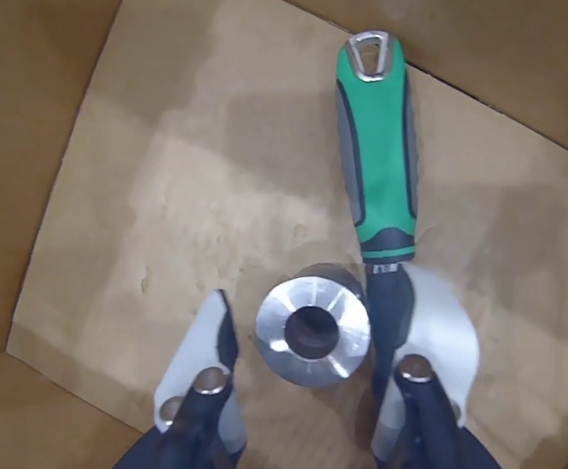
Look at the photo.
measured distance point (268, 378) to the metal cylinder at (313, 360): 5.9cm.
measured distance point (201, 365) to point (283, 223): 8.3cm.
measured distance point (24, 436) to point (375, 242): 17.7cm.
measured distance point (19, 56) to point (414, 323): 17.6cm.
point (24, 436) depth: 15.5cm.
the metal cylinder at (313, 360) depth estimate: 11.8cm.
